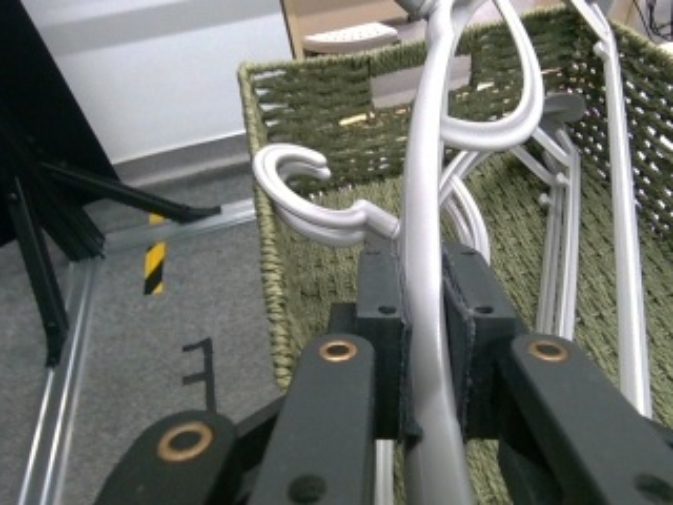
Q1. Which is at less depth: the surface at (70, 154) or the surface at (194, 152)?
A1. The surface at (70, 154)

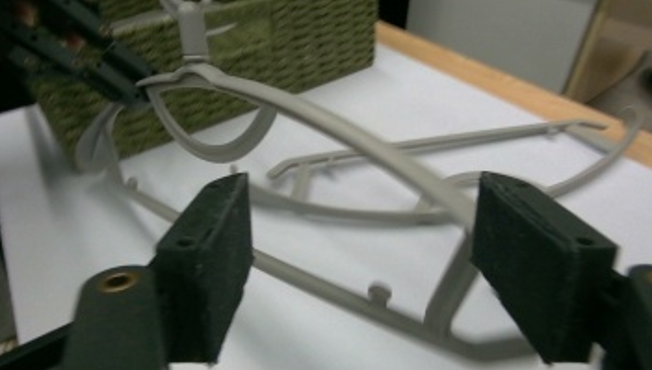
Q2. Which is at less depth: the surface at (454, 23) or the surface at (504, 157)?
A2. The surface at (504, 157)

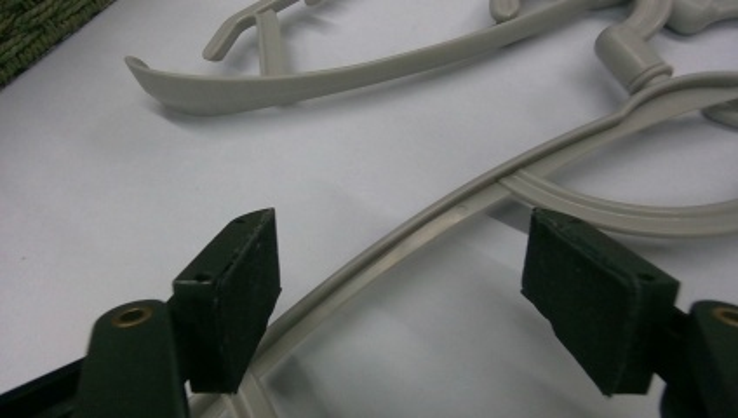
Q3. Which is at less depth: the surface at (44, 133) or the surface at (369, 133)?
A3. The surface at (369, 133)

